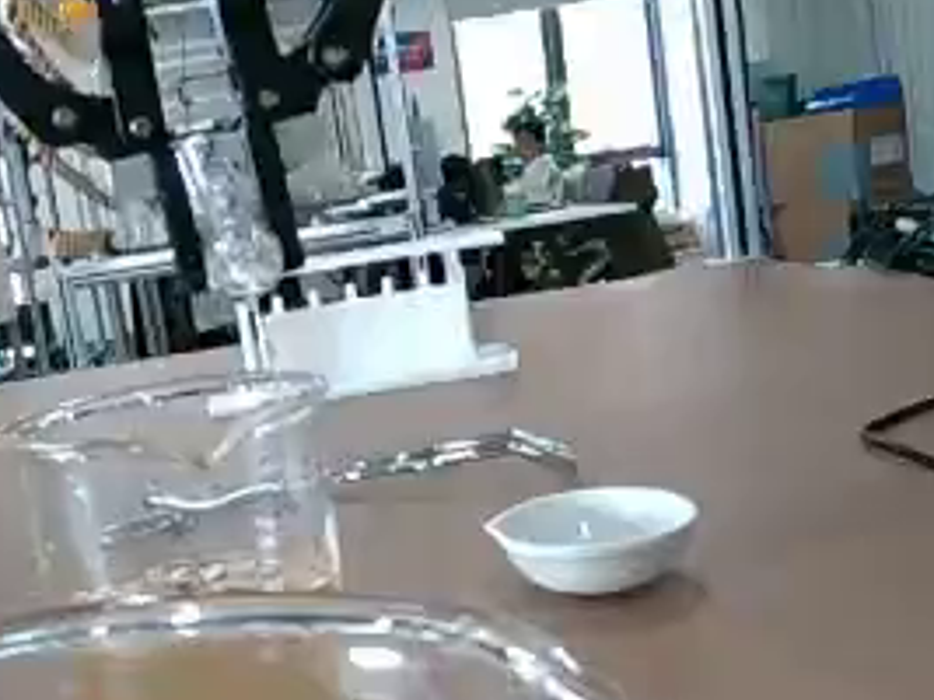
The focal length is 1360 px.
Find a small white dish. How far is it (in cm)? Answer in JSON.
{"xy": [606, 540], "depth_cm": 44.9}
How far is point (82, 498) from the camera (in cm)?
29.4
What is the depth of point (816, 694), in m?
0.344
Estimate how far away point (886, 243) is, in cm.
121.6
